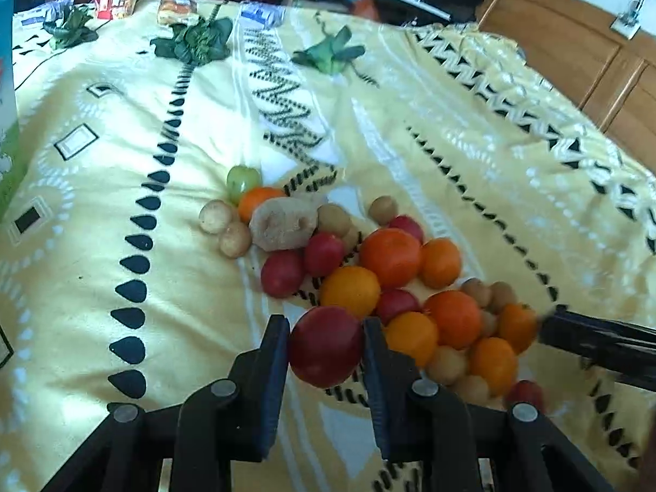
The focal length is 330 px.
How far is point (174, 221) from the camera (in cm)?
20.6
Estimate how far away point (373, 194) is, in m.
0.29
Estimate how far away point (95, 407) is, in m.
0.10
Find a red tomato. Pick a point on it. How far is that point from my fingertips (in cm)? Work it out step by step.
Where the fingertips would meet: at (327, 329), depth ~ 13.1 cm
Red tomato: at (326, 346), depth ~ 10.6 cm
Ahead = object depth - fingertip depth = 10.6 - 13.1 = -2.5 cm
Right of the fingertips ~ 0.0 cm
Down from the fingertips ~ -0.1 cm
Total distance = sqrt(ahead**2 + right**2 + down**2) = sqrt((-2.5)**2 + 0.0**2 + (-0.1)**2) = 2.5 cm
